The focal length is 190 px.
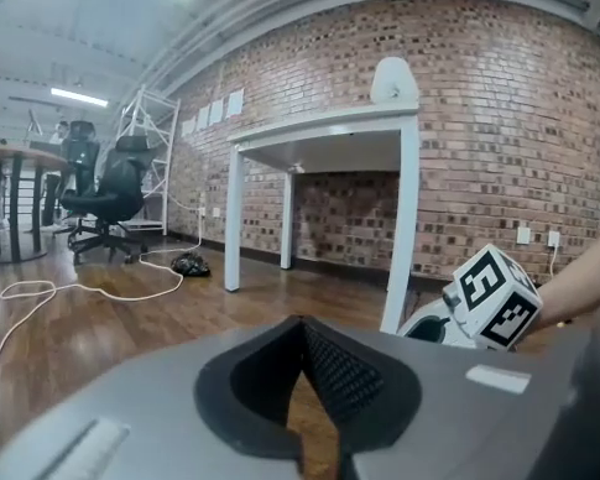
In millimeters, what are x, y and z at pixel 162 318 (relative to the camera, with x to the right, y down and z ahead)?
(-499, 297, 572)

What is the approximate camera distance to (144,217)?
2550 millimetres

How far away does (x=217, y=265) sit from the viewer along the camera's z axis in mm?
1273

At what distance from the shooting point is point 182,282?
907mm

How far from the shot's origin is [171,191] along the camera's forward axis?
2130 mm

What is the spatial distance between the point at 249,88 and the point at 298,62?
1.781ft

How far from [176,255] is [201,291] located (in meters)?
0.781

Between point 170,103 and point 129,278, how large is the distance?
2.522 m

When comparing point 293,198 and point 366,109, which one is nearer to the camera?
point 366,109

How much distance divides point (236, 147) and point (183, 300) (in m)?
0.734

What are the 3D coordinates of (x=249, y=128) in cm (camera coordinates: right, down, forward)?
(-45.2, -99.0, 145.2)

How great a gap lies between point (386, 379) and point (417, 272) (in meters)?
1.155

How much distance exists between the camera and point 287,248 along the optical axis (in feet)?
4.253

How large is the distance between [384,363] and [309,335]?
5.2 cm

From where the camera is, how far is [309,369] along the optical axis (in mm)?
100

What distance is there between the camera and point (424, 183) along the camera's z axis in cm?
92.3

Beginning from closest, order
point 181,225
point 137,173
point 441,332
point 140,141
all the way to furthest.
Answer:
point 441,332, point 137,173, point 140,141, point 181,225

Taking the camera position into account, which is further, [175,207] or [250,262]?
[175,207]

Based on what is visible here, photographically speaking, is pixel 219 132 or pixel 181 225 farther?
pixel 181 225

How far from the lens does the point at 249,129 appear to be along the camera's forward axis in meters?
1.450

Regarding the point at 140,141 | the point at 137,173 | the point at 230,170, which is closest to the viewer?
the point at 230,170

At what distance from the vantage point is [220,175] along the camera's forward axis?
164.9 cm

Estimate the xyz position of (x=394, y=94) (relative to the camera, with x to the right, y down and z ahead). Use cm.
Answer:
(40.9, -61.8, 61.6)
